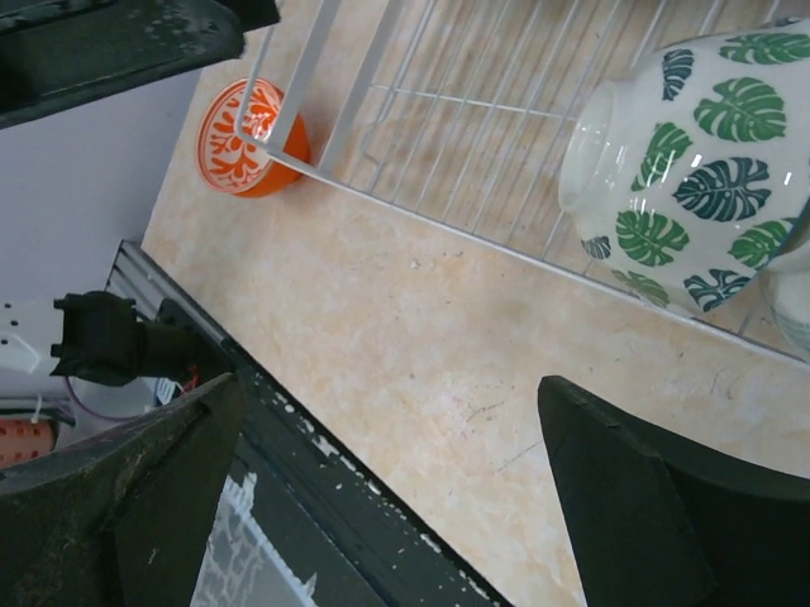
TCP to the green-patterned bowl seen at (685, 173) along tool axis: 5.8 cm.
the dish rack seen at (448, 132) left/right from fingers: 4.0 cm to the right.
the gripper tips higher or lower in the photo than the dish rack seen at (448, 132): Lower.
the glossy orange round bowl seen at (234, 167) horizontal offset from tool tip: 17.4 cm to the left.
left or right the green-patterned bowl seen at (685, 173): Right.
